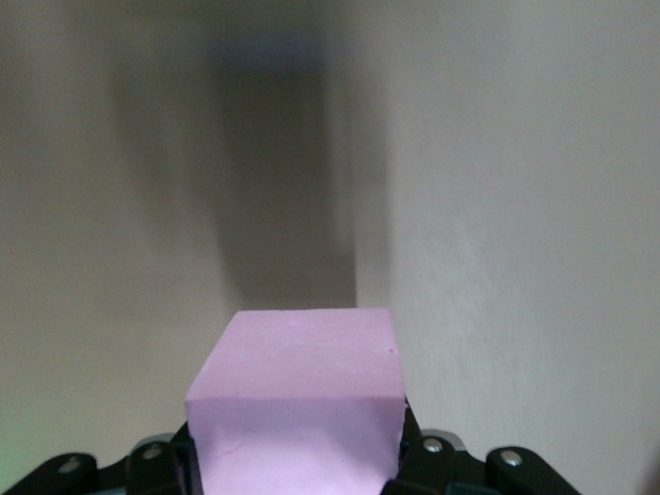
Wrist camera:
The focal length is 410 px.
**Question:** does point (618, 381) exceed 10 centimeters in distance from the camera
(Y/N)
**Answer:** Y.

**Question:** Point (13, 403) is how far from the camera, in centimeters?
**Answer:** Point (13, 403) sits about 26.6 centimeters away.

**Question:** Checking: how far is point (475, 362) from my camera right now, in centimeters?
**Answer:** Close to 23.5 centimeters.

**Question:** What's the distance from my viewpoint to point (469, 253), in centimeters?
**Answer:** It's about 22.6 centimeters away.

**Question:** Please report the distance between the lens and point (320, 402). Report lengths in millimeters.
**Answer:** The depth is 111 millimeters.

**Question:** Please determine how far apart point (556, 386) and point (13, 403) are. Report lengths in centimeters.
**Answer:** roughly 33.7 centimeters

